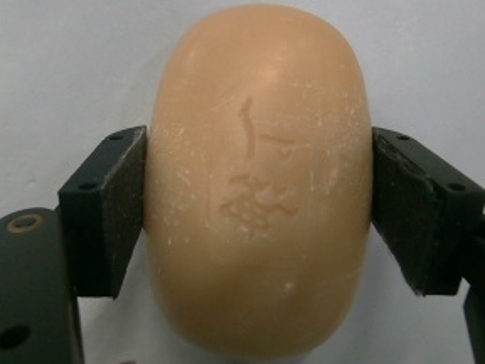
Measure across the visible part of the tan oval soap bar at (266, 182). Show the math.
Physical size ≈ 5.4 cm
Edge pixels: (145, 182), (371, 182)
Apparent size = 371 - 145 = 226 px
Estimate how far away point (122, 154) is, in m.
0.081
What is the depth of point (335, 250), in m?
0.079
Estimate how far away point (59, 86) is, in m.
0.116
